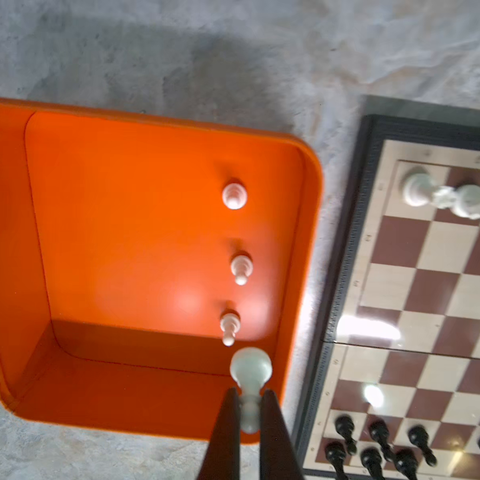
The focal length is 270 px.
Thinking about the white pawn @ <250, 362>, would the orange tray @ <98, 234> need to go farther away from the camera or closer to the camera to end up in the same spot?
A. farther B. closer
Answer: B. closer
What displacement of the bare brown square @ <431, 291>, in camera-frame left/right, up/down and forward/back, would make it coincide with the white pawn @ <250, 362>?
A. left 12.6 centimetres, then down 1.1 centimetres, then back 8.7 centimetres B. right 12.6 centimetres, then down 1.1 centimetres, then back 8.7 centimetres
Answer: A. left 12.6 centimetres, then down 1.1 centimetres, then back 8.7 centimetres
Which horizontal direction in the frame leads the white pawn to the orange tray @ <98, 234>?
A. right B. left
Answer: B. left
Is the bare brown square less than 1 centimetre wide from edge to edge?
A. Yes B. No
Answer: B. No
